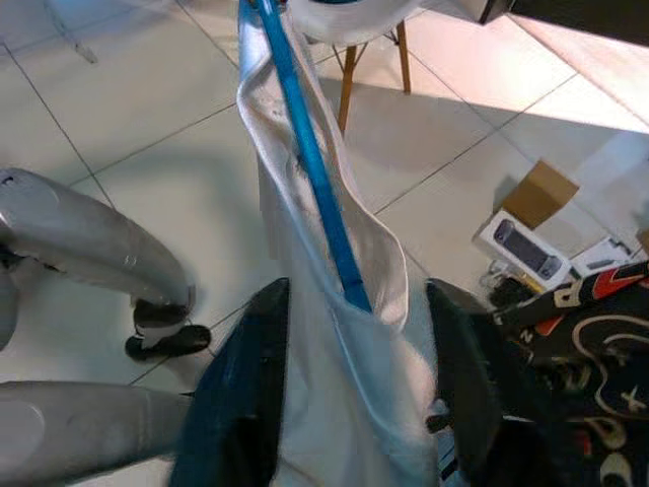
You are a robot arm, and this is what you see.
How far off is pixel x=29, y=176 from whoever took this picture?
41.3 centimetres

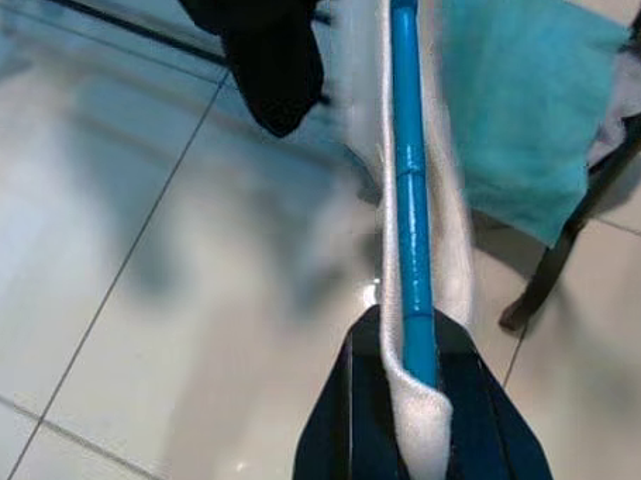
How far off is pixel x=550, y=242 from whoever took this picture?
64.3 centimetres

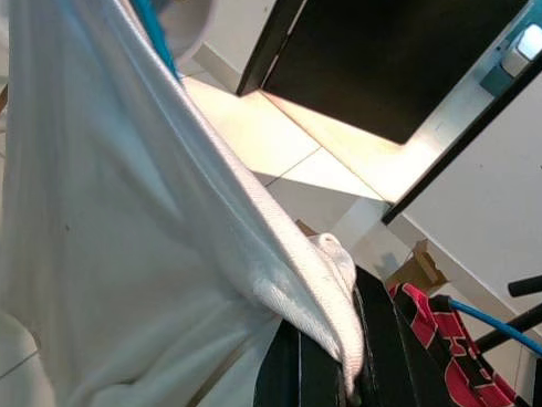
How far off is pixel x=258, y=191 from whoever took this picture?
9.7 centimetres

